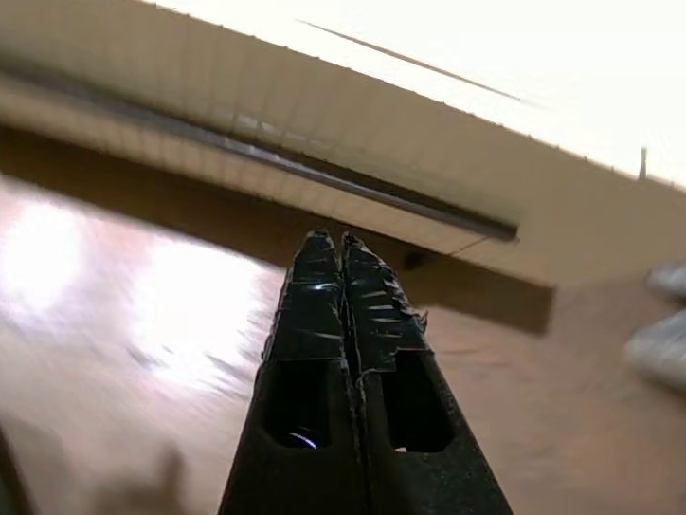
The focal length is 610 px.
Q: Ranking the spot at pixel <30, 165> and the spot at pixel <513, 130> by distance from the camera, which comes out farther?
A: The spot at pixel <30, 165>.
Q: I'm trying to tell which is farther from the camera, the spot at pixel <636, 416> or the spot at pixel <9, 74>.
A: The spot at pixel <636, 416>.
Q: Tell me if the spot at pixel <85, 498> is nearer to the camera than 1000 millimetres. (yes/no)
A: Yes.
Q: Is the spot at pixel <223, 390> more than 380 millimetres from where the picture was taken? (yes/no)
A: Yes.
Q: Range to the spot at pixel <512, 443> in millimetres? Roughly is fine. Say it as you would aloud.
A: Eight hundred fifty millimetres.
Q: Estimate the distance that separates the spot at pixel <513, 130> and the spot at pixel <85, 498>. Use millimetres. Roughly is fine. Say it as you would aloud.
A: Six hundred twenty-six millimetres.
